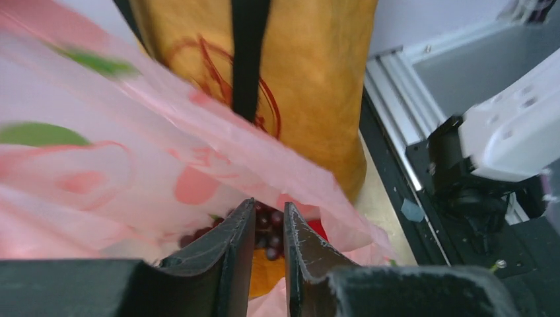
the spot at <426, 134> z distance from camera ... 17.2 inches
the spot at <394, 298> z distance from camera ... 1.2 inches
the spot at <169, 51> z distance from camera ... 12.4 inches
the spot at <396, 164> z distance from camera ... 17.2 inches
